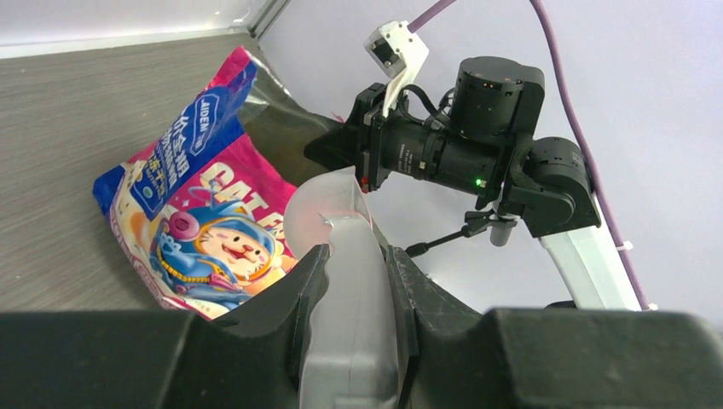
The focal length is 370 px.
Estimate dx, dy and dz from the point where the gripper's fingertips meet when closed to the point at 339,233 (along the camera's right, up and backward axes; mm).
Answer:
(-6, 6, -6)

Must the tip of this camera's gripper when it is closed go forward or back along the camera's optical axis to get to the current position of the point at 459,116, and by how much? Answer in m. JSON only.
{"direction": "forward", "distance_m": 0.158}

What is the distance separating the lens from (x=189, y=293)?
0.411 metres

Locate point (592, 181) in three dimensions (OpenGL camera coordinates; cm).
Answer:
(21.0, 2.2, -33.1)

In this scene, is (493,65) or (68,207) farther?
(68,207)

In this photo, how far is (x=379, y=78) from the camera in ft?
2.559

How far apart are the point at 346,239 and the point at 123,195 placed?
0.366 meters

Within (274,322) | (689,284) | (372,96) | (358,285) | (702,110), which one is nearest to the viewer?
(274,322)

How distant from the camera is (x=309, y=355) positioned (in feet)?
0.294

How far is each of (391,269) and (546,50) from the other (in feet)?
2.140

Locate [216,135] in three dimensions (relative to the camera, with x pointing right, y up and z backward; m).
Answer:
(-0.126, 0.060, -0.319)

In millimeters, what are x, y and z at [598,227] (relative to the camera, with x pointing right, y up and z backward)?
(209, -19, -322)

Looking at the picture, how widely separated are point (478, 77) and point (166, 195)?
1.011 feet

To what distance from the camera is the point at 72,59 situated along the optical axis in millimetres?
546

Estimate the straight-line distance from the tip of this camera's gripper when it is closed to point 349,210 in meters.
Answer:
0.035

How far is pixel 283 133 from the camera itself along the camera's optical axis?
1.298 ft

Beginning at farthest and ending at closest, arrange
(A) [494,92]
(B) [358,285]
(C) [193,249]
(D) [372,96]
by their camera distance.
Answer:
(C) [193,249] → (D) [372,96] → (A) [494,92] → (B) [358,285]

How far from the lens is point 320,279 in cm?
11.0

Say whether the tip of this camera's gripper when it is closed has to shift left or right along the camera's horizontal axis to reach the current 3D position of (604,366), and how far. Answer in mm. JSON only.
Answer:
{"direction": "right", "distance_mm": 24}

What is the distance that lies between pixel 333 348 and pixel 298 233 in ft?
0.343

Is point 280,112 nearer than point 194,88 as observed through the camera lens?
Yes

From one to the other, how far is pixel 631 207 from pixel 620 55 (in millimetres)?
263

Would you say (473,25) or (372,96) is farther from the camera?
(473,25)

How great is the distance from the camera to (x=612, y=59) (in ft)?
1.897

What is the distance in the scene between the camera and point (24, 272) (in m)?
0.422

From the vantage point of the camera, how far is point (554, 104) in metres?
0.642

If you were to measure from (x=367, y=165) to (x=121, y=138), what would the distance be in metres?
0.416
